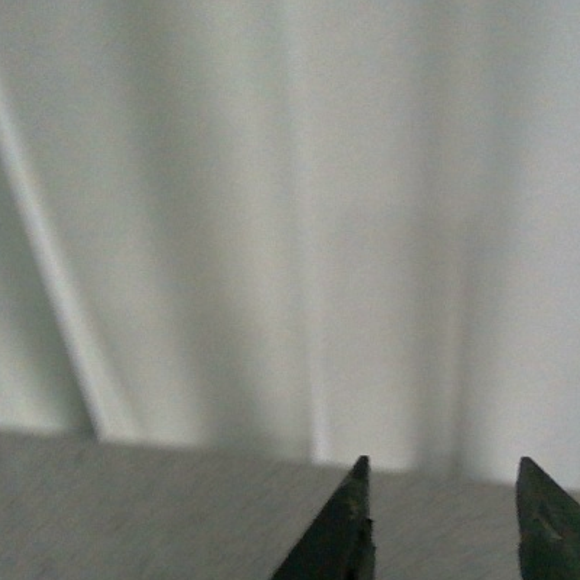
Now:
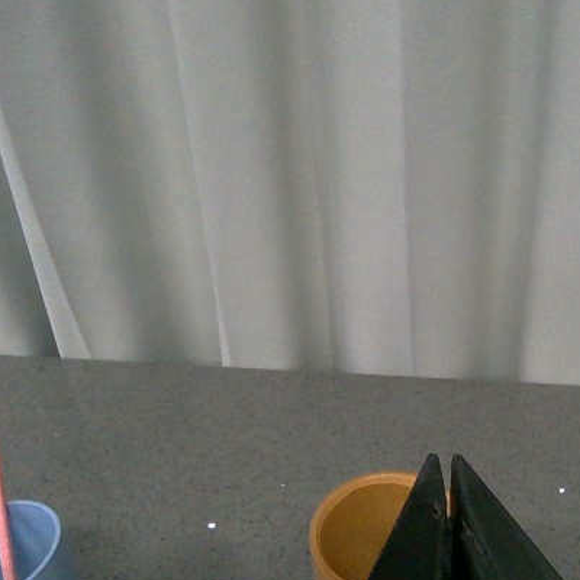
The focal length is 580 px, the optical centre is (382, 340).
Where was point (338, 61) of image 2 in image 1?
[542, 64]
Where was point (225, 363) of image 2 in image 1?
[323, 462]
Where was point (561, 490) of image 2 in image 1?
out of view
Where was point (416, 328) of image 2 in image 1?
out of view
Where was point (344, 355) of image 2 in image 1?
[483, 455]
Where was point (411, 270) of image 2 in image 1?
out of view
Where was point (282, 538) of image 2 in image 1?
out of view
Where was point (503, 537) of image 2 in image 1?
on the gripper
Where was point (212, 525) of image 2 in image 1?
out of view
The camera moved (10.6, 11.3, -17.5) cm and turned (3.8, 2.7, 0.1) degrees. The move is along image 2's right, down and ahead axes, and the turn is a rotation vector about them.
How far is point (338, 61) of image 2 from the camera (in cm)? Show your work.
Match in image 1: (542, 64)
Lens distortion: small
With the camera's turn undone = (542, 64) rotated by (-3.8, -2.7, -0.1) degrees = (508, 112)
Shift in x = 508 − 338 = 170 px
Pixels from centre = 508 − 382 = 126 px
Depth = (focal length × move right − pixels from centre × move ahead) ÷ shift = (580 × 10.6 − 126 × (-17.5)) ÷ 170 = (6148 − (-2205)) ÷ 170 = 8353 ÷ 170 = 49.1 cm
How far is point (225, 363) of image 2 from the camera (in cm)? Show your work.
Match in image 1: (323, 462)
Lens distortion: small
With the camera's turn undone = (323, 462) rotated by (-3.8, -2.7, -0.1) degrees = (294, 504)
Shift in y = 504 − 363 = 141 px
Pixels from centre = 504 − 340 = 164 px
Depth = (focal length × move down − pixels from centre × move ahead) ÷ shift = (580 × 11.3 − 164 × (-17.5)) ÷ 141 = (6554 − (-2870)) ÷ 141 = 9424 ÷ 141 = 66.8 cm
